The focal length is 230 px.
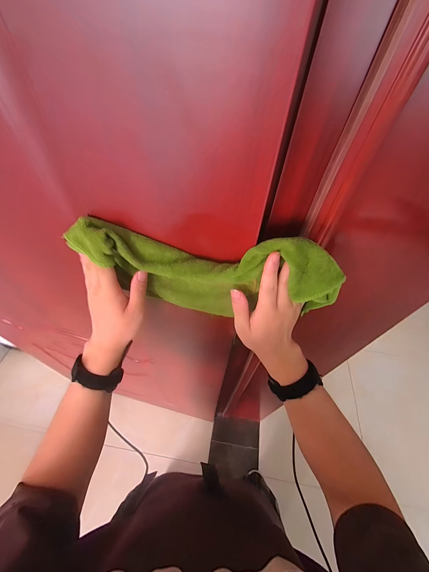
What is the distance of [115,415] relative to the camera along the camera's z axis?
1229 mm

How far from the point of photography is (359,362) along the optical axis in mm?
1916

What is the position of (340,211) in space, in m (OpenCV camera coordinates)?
(0.134, -0.079, 0.250)

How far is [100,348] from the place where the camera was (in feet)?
1.030

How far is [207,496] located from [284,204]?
46.4 cm

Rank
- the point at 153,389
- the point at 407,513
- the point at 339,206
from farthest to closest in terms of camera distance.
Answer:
the point at 407,513, the point at 153,389, the point at 339,206

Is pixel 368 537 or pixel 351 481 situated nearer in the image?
pixel 368 537

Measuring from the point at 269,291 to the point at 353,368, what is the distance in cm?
209.4

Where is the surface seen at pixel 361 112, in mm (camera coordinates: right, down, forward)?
(112, -132, 178)

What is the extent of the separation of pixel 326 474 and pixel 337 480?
14 millimetres

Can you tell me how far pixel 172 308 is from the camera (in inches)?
42.92

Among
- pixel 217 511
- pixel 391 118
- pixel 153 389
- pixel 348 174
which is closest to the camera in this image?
pixel 391 118

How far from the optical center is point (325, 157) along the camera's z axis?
0.708 feet

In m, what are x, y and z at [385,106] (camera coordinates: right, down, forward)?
(0.127, -0.133, 0.173)

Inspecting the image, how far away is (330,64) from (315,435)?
1.338 ft

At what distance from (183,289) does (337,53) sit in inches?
10.33

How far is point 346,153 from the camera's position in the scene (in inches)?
7.90

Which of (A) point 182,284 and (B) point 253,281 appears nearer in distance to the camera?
(B) point 253,281

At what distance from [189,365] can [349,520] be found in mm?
910

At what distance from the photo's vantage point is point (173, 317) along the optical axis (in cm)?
109.9

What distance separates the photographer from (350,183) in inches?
8.76

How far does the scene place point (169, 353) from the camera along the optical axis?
3.644 feet

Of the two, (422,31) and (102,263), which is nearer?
(422,31)
